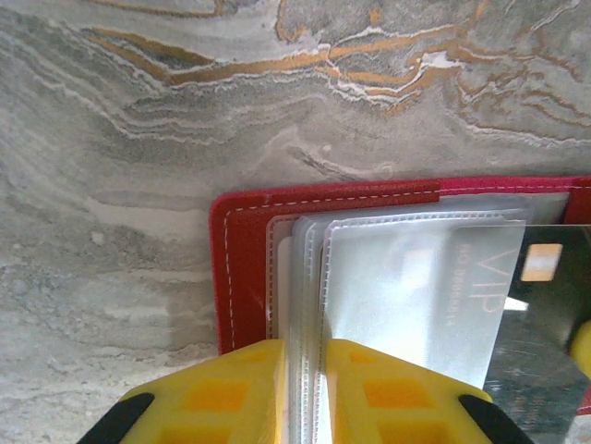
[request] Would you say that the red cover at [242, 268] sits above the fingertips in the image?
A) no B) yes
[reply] B) yes
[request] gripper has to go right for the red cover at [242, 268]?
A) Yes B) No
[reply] B) No
